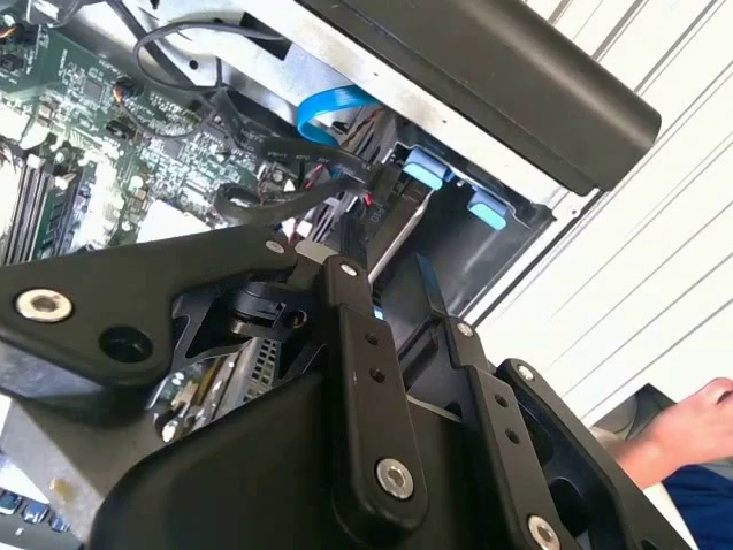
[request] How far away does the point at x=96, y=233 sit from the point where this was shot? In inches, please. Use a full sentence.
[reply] The point at x=96, y=233 lies at roughly 14.0 in from the camera.
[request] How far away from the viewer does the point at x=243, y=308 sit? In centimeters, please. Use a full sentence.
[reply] The distance from the camera to the point at x=243, y=308 is 10.4 cm.
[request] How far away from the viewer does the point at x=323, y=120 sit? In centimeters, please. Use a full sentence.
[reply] The distance between the lens and the point at x=323, y=120 is 22.5 cm.
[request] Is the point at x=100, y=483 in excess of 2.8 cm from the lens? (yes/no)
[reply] yes
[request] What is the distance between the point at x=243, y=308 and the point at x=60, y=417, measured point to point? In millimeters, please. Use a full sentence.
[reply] Measured in 3D, the distance from the point at x=243, y=308 to the point at x=60, y=417 is 44 mm.
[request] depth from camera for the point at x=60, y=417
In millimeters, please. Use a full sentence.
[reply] Measured from the camera, the point at x=60, y=417 is 65 mm away.
